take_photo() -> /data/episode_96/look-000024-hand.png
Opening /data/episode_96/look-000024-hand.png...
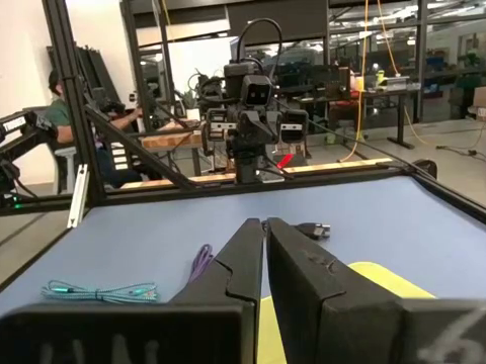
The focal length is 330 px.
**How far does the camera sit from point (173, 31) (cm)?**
464.3 cm

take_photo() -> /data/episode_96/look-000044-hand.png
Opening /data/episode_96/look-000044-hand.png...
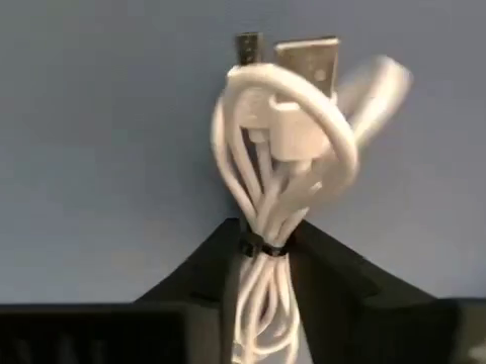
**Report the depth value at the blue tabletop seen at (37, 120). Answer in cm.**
9.2 cm

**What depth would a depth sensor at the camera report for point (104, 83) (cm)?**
8.8 cm

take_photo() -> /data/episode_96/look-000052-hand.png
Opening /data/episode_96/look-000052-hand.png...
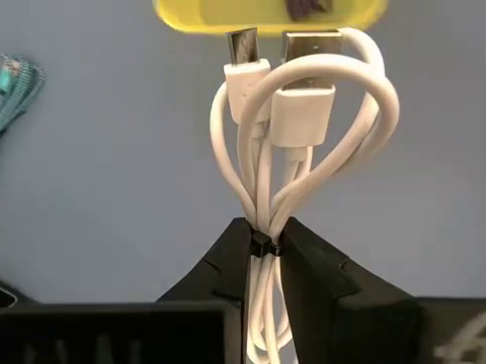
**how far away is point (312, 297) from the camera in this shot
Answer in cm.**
7.1 cm

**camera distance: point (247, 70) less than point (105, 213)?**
Yep

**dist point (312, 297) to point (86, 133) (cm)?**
27.5 cm

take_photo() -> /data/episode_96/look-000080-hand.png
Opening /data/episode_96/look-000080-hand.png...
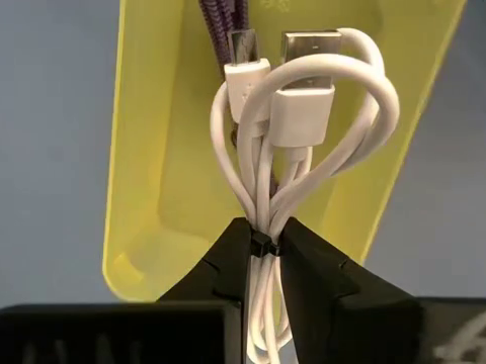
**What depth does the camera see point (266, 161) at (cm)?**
9.6 cm

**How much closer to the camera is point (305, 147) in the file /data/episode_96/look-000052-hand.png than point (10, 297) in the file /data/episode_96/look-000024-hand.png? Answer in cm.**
35.5 cm

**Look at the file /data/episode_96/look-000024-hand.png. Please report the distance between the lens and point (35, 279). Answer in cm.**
48.6 cm

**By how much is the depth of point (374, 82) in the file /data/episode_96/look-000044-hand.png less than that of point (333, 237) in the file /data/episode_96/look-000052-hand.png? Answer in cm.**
18.7 cm

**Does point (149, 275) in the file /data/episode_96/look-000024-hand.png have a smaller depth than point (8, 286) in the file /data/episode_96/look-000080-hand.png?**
Nope

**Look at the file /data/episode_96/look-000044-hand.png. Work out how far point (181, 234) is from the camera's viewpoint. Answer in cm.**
11.6 cm

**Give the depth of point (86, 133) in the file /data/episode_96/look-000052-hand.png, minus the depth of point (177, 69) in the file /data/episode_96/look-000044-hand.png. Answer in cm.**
20.1 cm

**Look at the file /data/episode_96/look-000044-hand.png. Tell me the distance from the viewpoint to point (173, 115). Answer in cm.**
9.4 cm

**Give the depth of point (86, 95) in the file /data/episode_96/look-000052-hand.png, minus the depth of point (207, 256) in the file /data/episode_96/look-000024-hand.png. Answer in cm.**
-21.4 cm

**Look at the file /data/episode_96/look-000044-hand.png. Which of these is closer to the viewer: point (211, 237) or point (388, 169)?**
Point (211, 237)

